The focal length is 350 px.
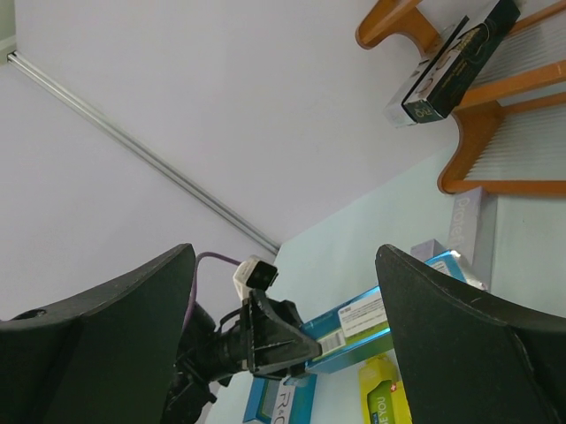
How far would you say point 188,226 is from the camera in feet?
3.408

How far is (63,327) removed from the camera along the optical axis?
66 mm

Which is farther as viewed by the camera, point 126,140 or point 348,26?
point 126,140

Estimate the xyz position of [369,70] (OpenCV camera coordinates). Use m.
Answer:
(0.155, -0.272, 0.651)

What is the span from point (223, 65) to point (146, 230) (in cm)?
49.4

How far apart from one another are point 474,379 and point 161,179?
1063mm

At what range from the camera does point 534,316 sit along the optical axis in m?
0.073

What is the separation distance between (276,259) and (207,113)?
0.502m

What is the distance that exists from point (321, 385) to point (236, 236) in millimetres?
639

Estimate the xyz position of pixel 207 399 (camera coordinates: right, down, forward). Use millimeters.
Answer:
(-102, 238, 440)

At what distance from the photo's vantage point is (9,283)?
29.07 inches

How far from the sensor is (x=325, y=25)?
2.023 feet

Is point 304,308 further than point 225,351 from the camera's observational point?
Yes

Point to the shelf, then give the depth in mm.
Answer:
(495, 132), 598 mm

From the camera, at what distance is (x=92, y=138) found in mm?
961

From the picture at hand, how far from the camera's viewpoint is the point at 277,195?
0.994m

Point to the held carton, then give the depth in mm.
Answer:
(370,328), 332 mm

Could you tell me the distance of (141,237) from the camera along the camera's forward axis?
37.20 inches

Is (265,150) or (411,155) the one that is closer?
(411,155)
